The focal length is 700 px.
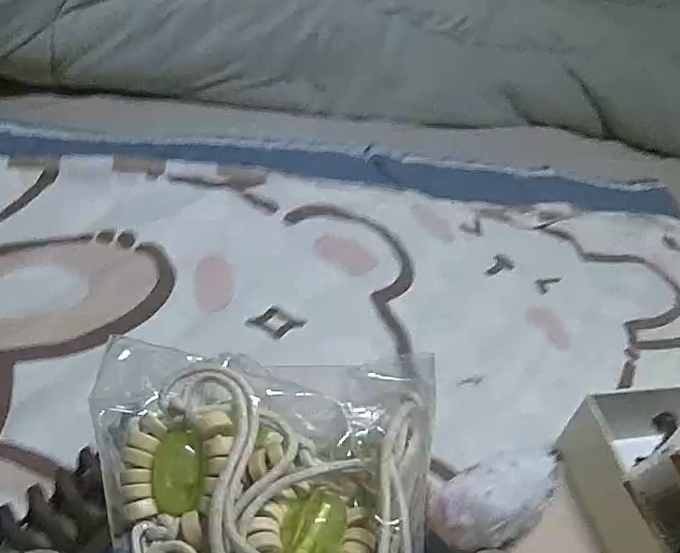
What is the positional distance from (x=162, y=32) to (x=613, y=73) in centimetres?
59.4

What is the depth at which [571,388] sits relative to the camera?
0.479 m

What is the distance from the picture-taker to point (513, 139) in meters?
0.812

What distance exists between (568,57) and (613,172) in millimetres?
160

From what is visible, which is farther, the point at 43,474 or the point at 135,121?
the point at 135,121

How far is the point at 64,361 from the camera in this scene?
1.226 feet

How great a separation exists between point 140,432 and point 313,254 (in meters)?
0.371

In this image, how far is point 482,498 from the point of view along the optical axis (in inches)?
12.97

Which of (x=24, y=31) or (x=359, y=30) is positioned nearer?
(x=24, y=31)

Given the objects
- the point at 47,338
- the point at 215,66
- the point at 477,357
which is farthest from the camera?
the point at 215,66

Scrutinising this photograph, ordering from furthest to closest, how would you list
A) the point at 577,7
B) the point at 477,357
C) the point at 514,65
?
the point at 577,7
the point at 514,65
the point at 477,357

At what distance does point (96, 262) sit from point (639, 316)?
44.7cm

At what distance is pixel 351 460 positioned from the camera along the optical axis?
0.131 meters

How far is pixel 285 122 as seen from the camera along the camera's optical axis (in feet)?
2.298

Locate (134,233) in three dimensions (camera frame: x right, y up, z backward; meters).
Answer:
(-0.139, 0.031, -0.462)

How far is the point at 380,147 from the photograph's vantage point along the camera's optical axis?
697mm

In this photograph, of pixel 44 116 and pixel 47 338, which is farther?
pixel 44 116

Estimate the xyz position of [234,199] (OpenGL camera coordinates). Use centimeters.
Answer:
(-7.8, 5.8, -51.6)

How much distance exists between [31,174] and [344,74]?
1.228ft

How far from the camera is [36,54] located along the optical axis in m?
0.590

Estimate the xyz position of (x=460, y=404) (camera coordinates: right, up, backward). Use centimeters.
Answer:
(7.7, -8.0, -43.5)

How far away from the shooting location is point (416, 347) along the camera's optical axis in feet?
1.521

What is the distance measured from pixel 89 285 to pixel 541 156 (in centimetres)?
56.4
